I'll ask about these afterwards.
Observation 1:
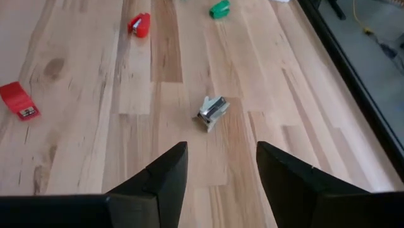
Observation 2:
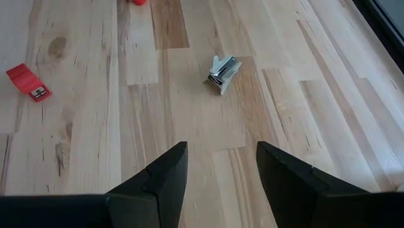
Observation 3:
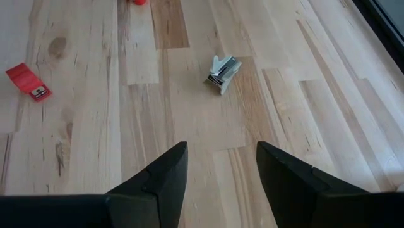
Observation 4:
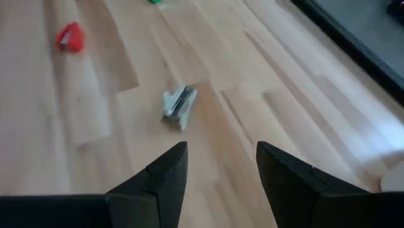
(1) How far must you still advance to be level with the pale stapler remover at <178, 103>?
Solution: 11.0 cm.
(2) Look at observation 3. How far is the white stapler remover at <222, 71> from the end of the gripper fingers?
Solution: 13.5 cm.
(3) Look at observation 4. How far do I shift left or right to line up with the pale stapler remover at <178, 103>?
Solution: 3.9 cm left.
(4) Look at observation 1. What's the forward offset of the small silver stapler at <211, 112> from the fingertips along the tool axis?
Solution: 13.2 cm.
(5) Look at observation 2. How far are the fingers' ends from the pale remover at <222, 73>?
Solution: 13.5 cm.
